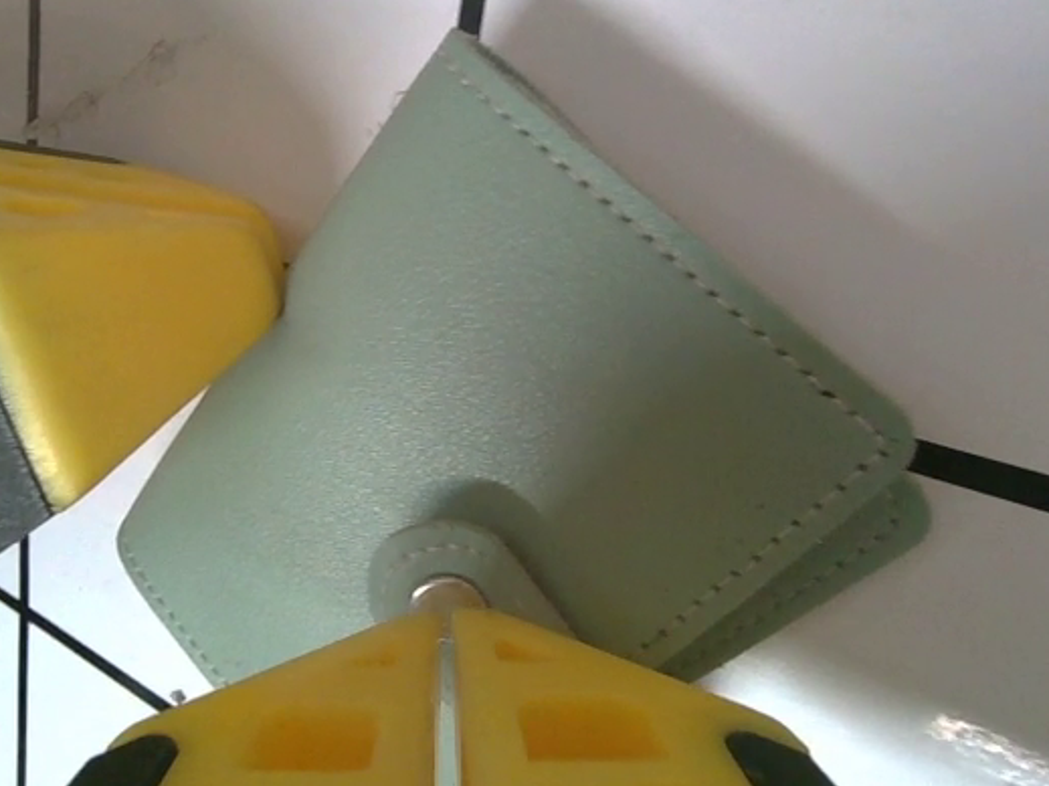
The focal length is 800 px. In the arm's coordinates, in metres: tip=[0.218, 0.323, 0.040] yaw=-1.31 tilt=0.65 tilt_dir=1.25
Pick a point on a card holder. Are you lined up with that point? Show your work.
Card holder: at (552, 372)
Going straight down, the gripper lands at: (551, 569)
Offset right in the image ~ 0.008 m
Offset up in the image ~ 0.032 m
Image right, in the arm's axes = (cos(yaw), sin(yaw)) = (cos(-1.31), sin(-1.31)) = (0.258, -0.966)
Image up, in the arm's axes = (-sin(yaw), cos(yaw)) = (0.966, 0.258)
Move = offset right * image right + offset up * image up = 0.008 * (0.258, -0.966) + 0.032 * (0.966, 0.258) = (0.033, 0.001) m
Target = tip + move = (0.218, 0.323) + (0.033, 0.001) = (0.251, 0.324) m
Distance to move = sqrt(0.033**2 + 0.001**2) = 0.033 m
Lined up (within 0.02 m)? 0.033 >= 0.02, so no
